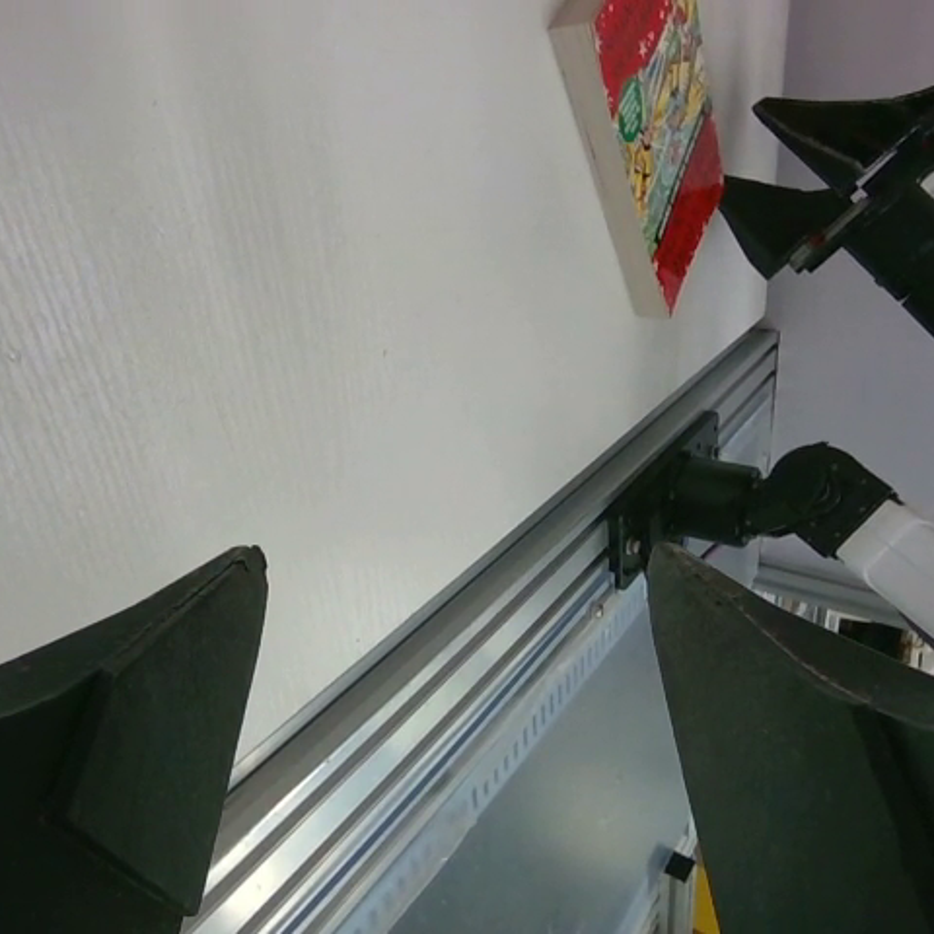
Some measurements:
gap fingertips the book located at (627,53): 34.7 cm.
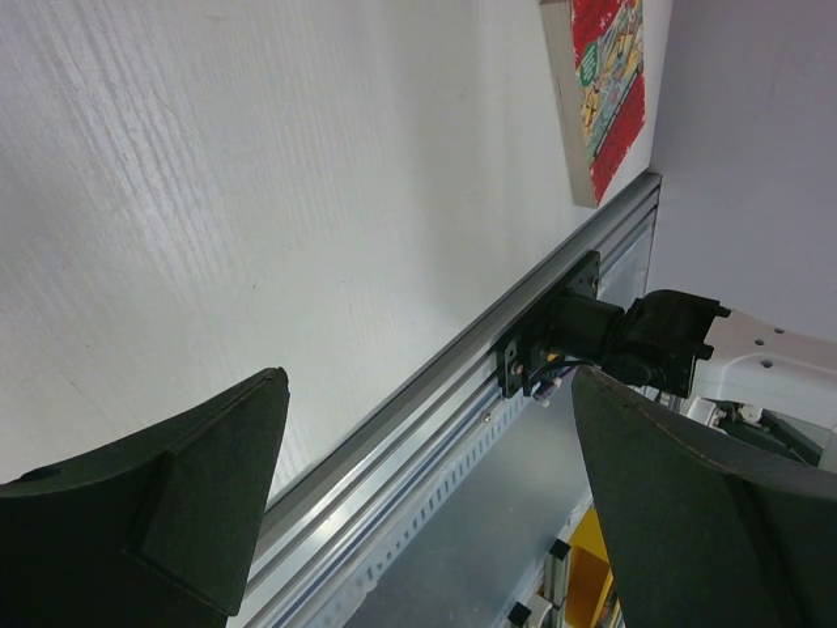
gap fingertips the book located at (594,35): 35.6 cm.
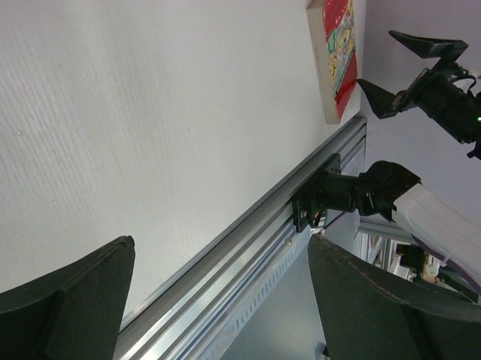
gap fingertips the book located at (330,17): 44.6 cm.
